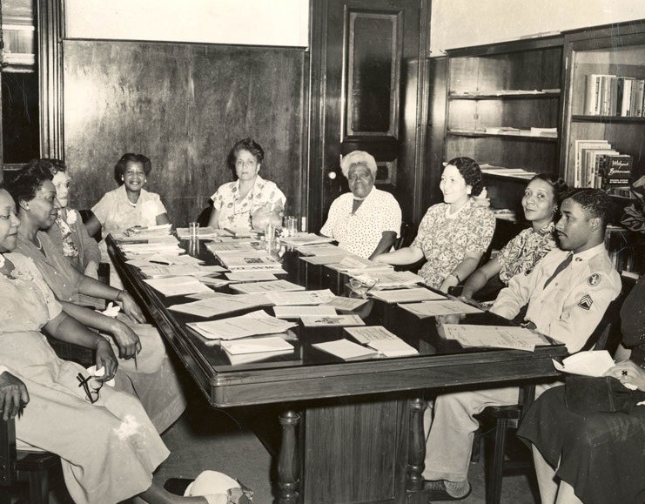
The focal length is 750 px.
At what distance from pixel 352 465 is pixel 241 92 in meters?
4.46

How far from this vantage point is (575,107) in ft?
15.6

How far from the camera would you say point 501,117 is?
6066 millimetres

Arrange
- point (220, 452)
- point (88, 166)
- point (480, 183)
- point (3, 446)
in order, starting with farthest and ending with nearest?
point (88, 166), point (480, 183), point (220, 452), point (3, 446)

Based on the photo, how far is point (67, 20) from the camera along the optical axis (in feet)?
19.3

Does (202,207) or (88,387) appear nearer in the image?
(88,387)

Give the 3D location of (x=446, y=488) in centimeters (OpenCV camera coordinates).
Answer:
(49, 92, 294)

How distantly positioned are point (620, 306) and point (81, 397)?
1910 millimetres

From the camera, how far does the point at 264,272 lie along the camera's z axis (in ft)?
10.9

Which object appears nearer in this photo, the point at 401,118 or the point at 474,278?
the point at 474,278

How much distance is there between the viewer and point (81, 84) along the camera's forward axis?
5986 millimetres

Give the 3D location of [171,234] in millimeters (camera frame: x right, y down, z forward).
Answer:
(-909, -105, 4521)

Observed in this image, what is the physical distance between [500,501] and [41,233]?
2.26 meters

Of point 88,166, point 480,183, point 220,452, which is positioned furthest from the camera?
point 88,166

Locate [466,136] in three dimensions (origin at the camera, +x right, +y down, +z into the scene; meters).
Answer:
(1.21, -0.97, 6.33)

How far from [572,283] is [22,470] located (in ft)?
6.71

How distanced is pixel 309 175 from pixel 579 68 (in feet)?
8.75

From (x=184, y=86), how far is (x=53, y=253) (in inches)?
125

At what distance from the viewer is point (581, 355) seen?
7.60ft

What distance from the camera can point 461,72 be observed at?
629cm

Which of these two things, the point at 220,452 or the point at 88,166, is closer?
the point at 220,452

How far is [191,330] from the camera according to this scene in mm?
2377

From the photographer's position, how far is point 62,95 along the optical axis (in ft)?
19.6
